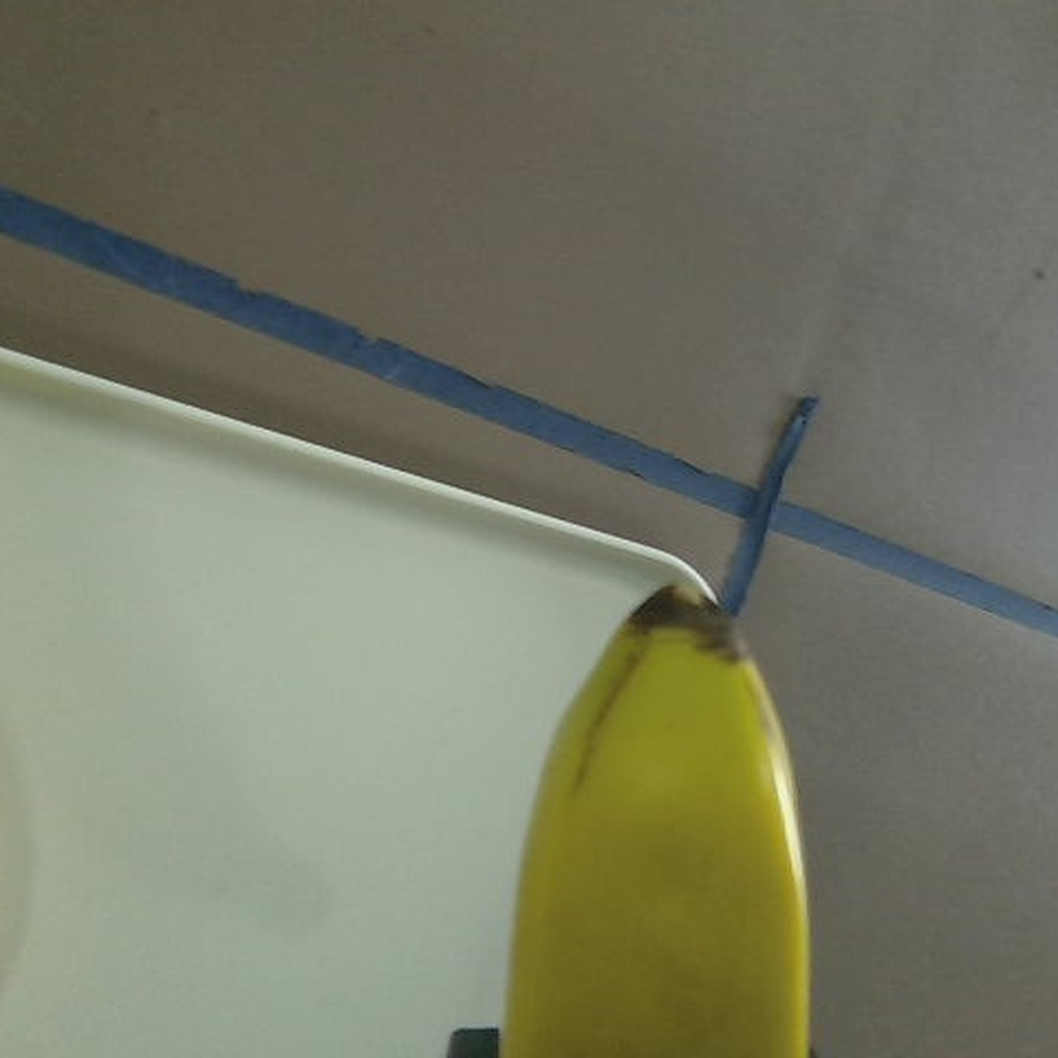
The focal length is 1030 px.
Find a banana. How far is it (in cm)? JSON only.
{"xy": [660, 937], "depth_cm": 14.1}
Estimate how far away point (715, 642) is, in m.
0.16
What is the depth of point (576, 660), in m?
0.30
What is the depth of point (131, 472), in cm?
24.5
